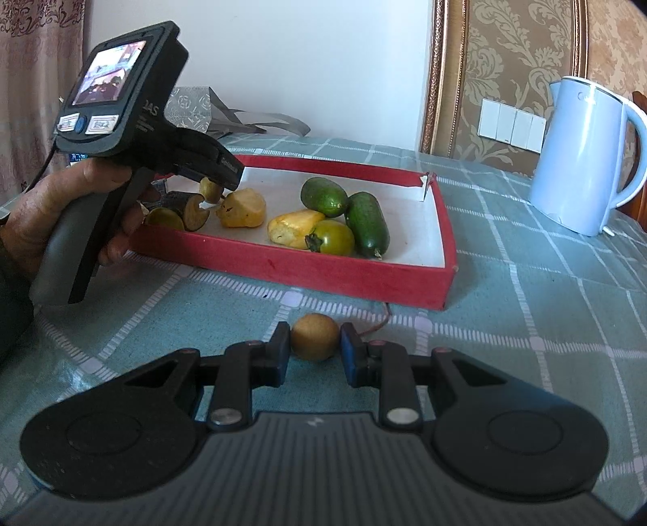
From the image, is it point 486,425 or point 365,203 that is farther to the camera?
point 365,203

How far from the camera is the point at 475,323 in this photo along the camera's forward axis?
18.6cm

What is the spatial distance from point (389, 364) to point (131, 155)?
0.17m

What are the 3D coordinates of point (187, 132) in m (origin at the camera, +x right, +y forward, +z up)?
(-0.086, 0.181, 0.085)

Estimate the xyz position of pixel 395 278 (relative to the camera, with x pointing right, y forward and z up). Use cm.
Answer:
(5.1, 18.4, -1.4)

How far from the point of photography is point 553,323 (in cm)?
18.0

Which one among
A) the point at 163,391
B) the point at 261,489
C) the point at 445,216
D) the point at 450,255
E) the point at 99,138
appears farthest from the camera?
the point at 445,216

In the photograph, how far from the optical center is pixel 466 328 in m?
0.18

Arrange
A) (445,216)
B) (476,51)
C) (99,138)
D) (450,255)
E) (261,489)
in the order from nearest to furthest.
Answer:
1. (261,489)
2. (99,138)
3. (450,255)
4. (445,216)
5. (476,51)

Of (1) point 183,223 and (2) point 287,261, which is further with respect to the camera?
(1) point 183,223

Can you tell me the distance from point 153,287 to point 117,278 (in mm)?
39

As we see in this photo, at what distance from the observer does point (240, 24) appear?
0.64 meters

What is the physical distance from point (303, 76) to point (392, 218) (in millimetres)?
602

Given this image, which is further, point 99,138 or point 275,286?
point 275,286

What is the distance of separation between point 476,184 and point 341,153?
23.8 cm

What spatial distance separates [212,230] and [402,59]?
25.83 inches

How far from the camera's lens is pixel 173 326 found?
0.572 feet

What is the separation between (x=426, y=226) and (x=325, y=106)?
58.1 centimetres

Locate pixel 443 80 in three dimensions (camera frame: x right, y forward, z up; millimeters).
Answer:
(282, 531, 384)

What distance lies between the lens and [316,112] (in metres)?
0.74

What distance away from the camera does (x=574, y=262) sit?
257 millimetres

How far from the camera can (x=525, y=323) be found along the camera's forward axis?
0.600 ft

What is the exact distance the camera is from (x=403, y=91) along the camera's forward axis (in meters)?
0.65
